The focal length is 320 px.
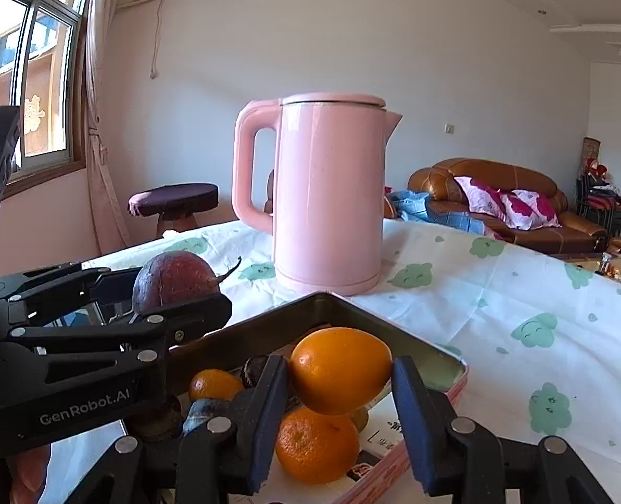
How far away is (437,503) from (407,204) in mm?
1347

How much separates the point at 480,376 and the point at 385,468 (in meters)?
0.154

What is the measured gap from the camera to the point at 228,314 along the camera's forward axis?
0.157 meters

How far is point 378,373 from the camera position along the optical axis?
10.8 cm

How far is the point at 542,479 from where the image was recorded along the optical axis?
0.044 m

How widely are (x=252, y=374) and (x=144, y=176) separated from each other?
2431mm

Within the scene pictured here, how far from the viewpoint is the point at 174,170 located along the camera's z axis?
2227 millimetres

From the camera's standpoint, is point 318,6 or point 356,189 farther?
point 318,6

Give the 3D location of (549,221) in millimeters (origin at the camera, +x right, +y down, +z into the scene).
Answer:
(2151, -330, 2302)

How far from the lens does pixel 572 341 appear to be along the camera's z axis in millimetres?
253

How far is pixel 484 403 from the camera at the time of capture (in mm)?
202

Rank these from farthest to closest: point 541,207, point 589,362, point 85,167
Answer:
point 541,207 → point 85,167 → point 589,362

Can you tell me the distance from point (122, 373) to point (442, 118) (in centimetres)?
303.1

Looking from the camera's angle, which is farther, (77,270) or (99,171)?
(99,171)

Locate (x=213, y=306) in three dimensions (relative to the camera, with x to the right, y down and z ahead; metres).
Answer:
(-0.047, 0.026, 0.148)

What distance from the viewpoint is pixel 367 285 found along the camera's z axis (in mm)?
380

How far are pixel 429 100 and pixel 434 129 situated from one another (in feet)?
0.917

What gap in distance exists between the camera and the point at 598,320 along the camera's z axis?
254 mm

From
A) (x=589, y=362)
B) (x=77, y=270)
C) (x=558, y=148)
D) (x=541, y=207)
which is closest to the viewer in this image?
(x=77, y=270)

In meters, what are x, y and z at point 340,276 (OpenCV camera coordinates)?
(0.034, 0.028, 0.363)

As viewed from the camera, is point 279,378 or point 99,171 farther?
point 99,171

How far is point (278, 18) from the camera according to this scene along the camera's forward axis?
1990mm

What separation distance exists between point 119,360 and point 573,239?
311.9 centimetres
